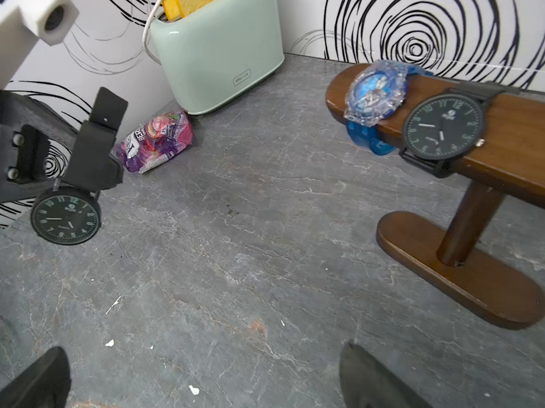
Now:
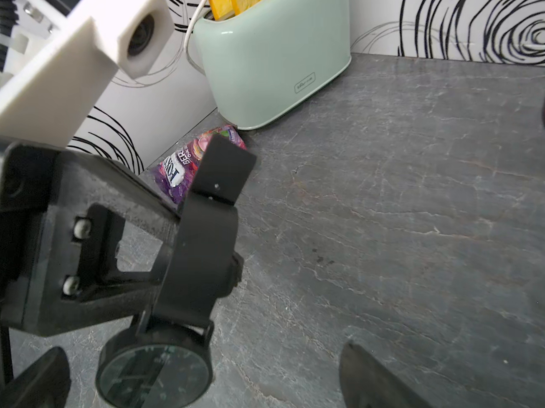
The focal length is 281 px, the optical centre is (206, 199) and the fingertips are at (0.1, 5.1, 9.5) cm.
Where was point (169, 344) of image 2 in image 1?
[73, 196]
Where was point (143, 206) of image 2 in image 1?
[57, 128]
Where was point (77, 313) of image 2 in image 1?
[17, 190]
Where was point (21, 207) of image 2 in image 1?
out of view
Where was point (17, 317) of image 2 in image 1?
out of view
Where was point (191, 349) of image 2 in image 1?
[86, 201]
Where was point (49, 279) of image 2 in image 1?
out of view
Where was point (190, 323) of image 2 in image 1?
[86, 189]
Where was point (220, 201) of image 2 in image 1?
[106, 127]
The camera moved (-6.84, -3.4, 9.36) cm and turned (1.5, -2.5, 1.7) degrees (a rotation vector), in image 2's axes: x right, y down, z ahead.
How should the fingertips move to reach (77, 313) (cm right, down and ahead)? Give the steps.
Same point in image 1: (17, 190)
Lens distortion: small, but non-square pixels can throw off triangulation
Depth by eye ~ 10.7 cm
Right of the camera ~ -4.9 cm
Down from the camera ~ 4.1 cm
Offset = (right, down, depth) - fingertips = (-4.9, 4.1, 10.7) - (0.1, 5.1, 9.5) = (-5.0, -1.0, 1.2) cm
Would the fingertips close on that exact spot? maybe
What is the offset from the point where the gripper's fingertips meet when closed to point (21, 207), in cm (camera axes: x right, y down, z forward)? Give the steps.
Same point in image 1: out of view, so can't triangulate
Depth by eye ~ 9.0 cm
Right of the camera = (x - centre x) * depth / focal length = (21 - 206) * 9.0 / 281 = -5.9 cm
Down from the camera = (y - centre y) * depth / focal length = (207 - 199) * 9.0 / 281 = 0.3 cm
Offset = (right, down, depth) - fingertips = (-5.9, 0.3, 9.0) - (0.1, 5.1, 9.5) = (-6.0, -4.8, -0.5) cm
Would the fingertips close on that exact spot? no
